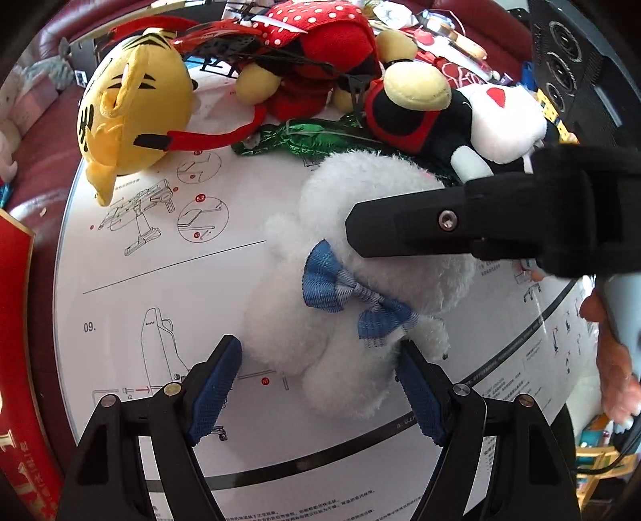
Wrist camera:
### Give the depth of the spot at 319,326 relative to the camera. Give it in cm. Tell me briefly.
About 10 centimetres from the camera.

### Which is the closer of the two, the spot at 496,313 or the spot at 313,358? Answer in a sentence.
I'd say the spot at 313,358.

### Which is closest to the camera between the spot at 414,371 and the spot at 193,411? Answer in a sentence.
The spot at 193,411 is the nearer one.

